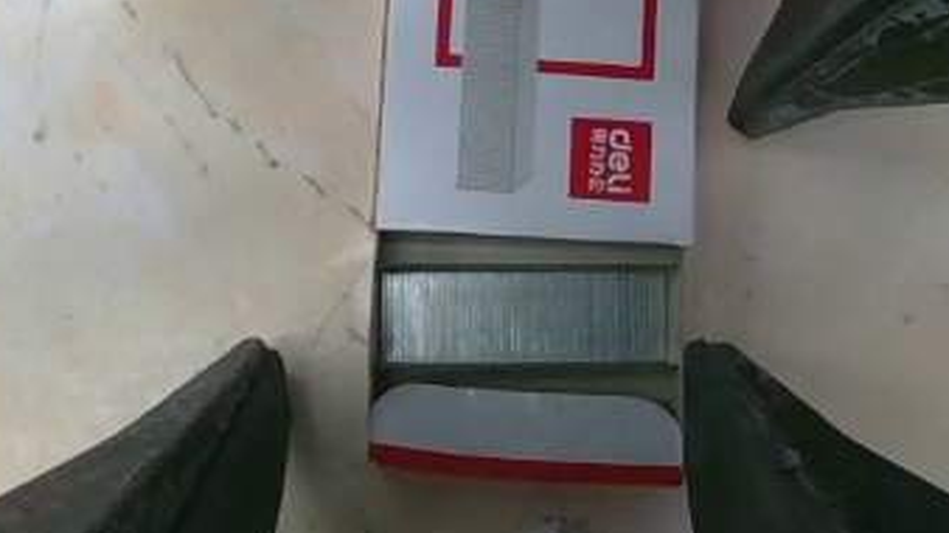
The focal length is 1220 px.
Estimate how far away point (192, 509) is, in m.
0.101
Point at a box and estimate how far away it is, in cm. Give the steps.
Position in the image: (534, 186)
Opposite edges: (385, 78), (694, 94)
Size in pixels = sqrt((694 - 385)**2 + (94 - 78)**2) = 309 px
Real size ~ 3.8 cm
Distance = focal length * real size / size in pixels = 1220 * 3.8 / 309 = 15.0 cm
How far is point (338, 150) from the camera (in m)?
0.157
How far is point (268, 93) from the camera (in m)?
0.157
